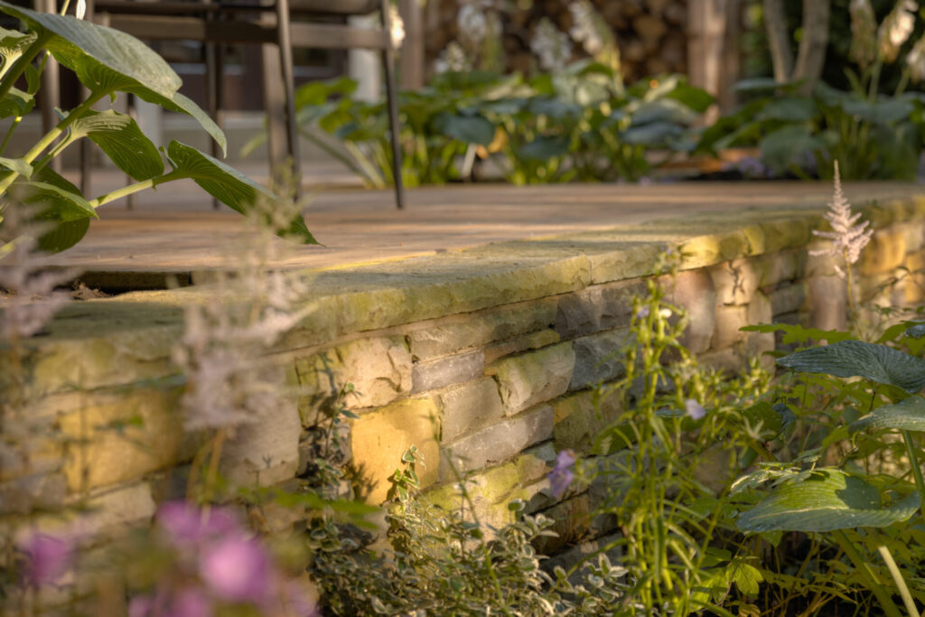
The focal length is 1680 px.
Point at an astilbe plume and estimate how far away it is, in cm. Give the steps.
Pixel: (238, 336)
Endpoints: (208, 428), (269, 214)
Size in pixels = sqrt((269 - 208)^2 + (428 - 214)^2) = 223 px
True size: about 20.7 cm
Distance from the camera = focal length * true size / size in pixels = 1680 * 20.7 / 223 = 155.9 cm
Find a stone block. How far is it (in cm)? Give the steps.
Pixel: (480, 328)
Endpoints: (410, 346), (554, 311)
Size in pixels = sqrt((554 - 410)^2 + (346 - 311)^2) = 148 px
True size: about 18.8 cm
Distance from the camera = focal length * true size / size in pixels = 1680 * 18.8 / 148 = 213.4 cm
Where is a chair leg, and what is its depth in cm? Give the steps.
Pixel: (213, 97)
Endpoints: (213, 42), (217, 209)
Size in pixels = sqrt((217 - 213)^2 + (209 - 42)^2) = 167 px
True size: about 40.8 cm
Distance from the camera = focal length * true size / size in pixels = 1680 * 40.8 / 167 = 410.4 cm
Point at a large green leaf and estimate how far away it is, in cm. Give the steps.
Pixel: (825, 506)
Endpoints: (740, 515), (918, 500)
Size in pixels = sqrt((918 - 740)^2 + (515 - 500)^2) = 179 px
True size: about 20.1 cm
Distance from the camera = focal length * true size / size in pixels = 1680 * 20.1 / 179 = 188.6 cm
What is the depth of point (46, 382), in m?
1.602
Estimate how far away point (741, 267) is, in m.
2.802
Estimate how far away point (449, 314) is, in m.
2.061
